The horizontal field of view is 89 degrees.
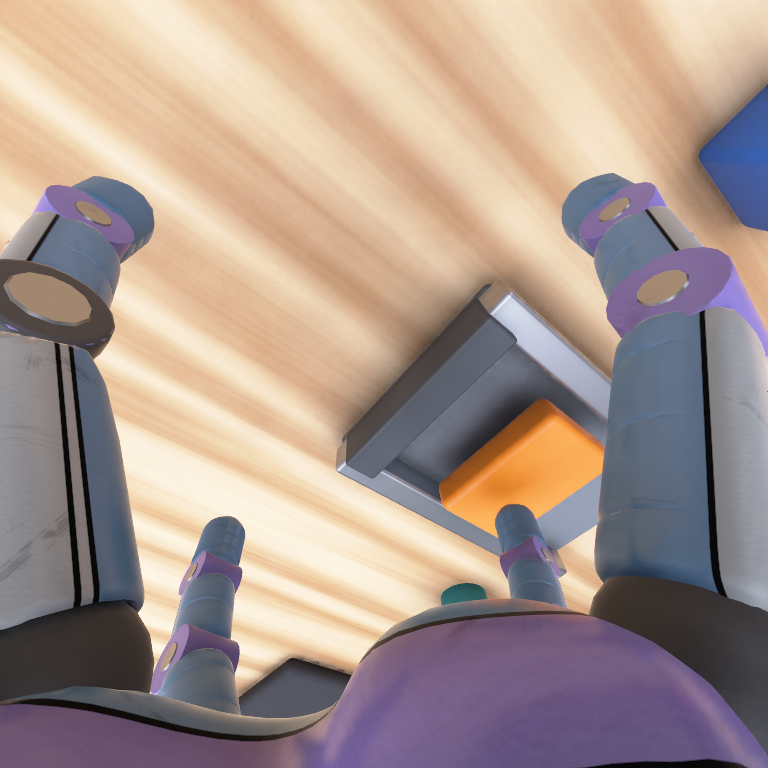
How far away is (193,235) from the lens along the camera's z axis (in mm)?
196

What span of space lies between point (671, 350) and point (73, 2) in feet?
0.769

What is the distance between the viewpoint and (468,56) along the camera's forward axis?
0.540ft

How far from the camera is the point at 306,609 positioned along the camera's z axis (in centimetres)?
37.9

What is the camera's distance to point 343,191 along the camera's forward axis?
0.189m

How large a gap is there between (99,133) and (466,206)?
169 mm

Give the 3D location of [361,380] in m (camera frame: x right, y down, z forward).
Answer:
(-0.014, -0.002, 0.246)

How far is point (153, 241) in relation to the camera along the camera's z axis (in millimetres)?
197

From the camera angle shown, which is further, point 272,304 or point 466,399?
point 466,399

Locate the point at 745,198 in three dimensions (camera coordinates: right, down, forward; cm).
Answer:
(16.9, -8.7, 18.3)

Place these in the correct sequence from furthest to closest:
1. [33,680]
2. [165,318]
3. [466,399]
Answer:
[466,399] > [165,318] > [33,680]

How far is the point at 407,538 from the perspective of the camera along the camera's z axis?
1.082 ft

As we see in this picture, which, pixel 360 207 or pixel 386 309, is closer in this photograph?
pixel 360 207

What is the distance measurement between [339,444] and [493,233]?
164 millimetres

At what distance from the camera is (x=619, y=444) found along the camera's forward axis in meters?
0.064

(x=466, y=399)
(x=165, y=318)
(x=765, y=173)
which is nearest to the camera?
(x=765, y=173)

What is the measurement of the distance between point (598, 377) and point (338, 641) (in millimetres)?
378

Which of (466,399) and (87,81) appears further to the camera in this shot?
(466,399)

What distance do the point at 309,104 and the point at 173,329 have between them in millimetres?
136

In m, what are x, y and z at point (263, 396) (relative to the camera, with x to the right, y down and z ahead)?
(-0.077, 0.008, 0.248)

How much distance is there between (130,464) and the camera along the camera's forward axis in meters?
0.272

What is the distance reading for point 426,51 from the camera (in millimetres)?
163

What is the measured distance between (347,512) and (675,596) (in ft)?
0.920
